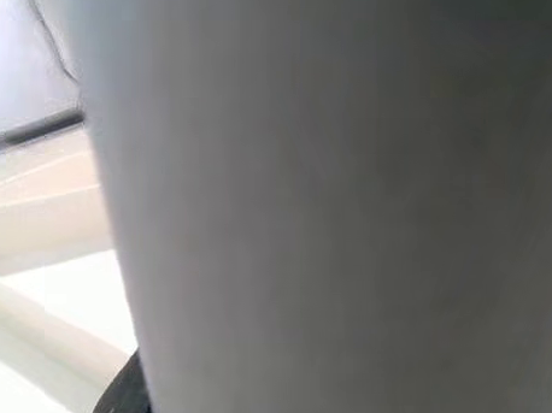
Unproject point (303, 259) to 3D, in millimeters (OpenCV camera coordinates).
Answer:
(3, 5, 48)

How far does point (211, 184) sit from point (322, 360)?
0.072 ft

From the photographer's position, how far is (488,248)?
0.046m

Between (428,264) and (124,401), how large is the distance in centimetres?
4.6

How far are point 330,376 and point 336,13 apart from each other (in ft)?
0.117

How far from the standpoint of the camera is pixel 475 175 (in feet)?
0.143

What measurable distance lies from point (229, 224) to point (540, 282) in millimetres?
31

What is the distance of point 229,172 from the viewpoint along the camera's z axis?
0.152ft

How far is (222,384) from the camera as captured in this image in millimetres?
55

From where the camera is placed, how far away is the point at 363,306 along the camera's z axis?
4.8 centimetres

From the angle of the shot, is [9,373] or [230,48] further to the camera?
[9,373]

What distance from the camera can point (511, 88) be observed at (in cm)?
4.2

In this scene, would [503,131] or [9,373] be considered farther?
[9,373]

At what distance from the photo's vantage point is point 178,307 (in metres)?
0.055

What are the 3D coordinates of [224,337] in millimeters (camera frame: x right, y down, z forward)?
(-6, 14, 53)

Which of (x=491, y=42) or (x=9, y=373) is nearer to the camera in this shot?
(x=491, y=42)

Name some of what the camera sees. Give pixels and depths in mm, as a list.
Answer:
- leg (373, 210): 45 mm

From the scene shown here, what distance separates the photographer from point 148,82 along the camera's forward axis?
0.047 metres
